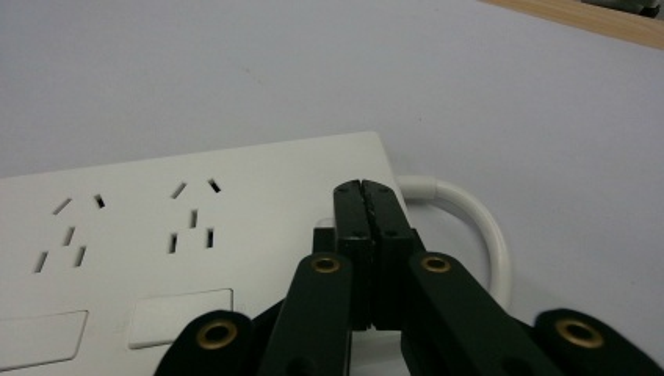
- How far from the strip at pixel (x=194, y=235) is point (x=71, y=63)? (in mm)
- Straight line: 199 millimeters.
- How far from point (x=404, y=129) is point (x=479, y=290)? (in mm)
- Straight line: 129 millimeters.
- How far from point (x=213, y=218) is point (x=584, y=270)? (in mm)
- Straight line: 142 millimeters.
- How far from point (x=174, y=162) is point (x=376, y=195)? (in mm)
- Straight line: 90 millimeters.
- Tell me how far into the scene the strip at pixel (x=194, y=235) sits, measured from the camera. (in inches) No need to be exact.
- Approximately 5 inches.
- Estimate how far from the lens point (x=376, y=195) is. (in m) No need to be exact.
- Close to 0.09 meters.
